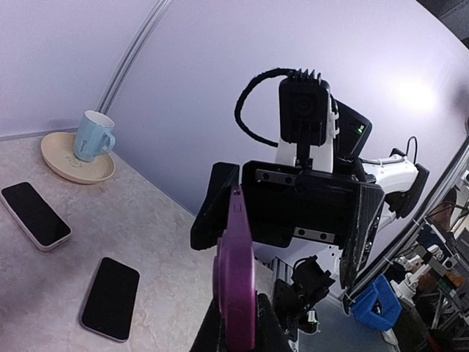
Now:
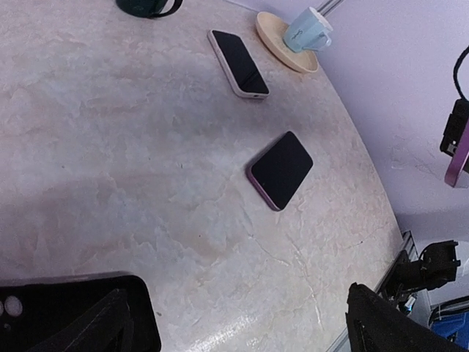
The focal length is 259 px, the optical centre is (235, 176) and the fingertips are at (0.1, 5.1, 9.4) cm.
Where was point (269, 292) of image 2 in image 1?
out of view
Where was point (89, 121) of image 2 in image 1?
out of view
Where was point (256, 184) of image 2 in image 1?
[93, 331]
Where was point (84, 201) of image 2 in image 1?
out of view
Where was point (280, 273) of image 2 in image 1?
out of view
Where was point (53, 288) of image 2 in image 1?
out of view
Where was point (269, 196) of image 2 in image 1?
[109, 335]
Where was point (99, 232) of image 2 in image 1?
out of view
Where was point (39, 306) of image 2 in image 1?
out of view
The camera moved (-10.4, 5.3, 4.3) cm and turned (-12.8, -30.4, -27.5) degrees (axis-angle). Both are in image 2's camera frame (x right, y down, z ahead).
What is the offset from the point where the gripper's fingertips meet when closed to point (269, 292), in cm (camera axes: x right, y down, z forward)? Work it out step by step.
Same point in image 1: out of view, so can't triangulate
Depth by eye ≈ 27.8 cm
Right of the camera ≈ 3.9 cm
Down from the camera ≈ 13.4 cm
From the fingertips = (right, down, depth) − fingertips = (3.9, 13.4, 27.8) − (0.1, 5.1, 9.4) = (3.8, 8.3, 18.4) cm
Would the fingertips close on that exact spot? no
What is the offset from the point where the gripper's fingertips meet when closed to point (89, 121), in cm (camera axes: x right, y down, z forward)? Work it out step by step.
Same point in image 1: out of view, so can't triangulate
Depth by eye ≈ 23.2 cm
Right of the camera ≈ -15.0 cm
Down from the camera ≈ -5.6 cm
From the fingertips = (right, down, depth) − fingertips = (-15.0, -5.6, 23.2) − (0.1, 5.1, 9.4) = (-15.1, -10.7, 13.8) cm
Would the fingertips close on that exact spot? no
